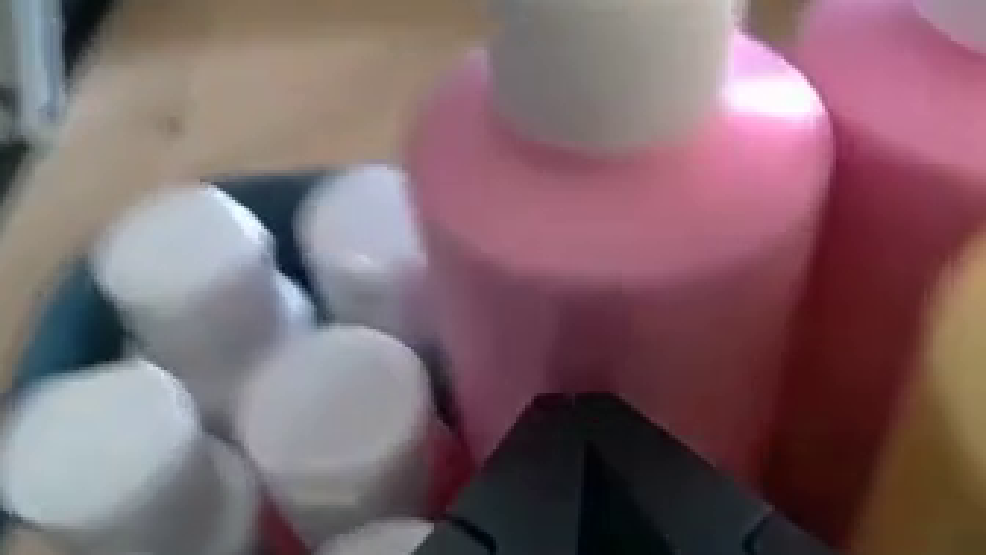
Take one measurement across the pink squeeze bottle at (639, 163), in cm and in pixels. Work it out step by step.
Actual size ≈ 4.6 cm
Edge pixels: (422, 117), (818, 202)
Apparent size = √((818 − 422)² + (202 − 117)²) = 405 px
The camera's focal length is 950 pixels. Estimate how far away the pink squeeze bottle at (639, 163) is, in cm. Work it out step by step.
Distance from the camera = focal length × actual size / apparent size = 950 × 4.6 / 405 = 10.8 cm
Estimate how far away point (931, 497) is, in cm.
8.9
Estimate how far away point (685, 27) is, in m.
0.088
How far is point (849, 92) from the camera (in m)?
0.111
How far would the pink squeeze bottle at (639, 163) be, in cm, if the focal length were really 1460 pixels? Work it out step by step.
Distance from the camera = focal length × actual size / apparent size = 1460 × 4.6 / 405 = 16.6 cm
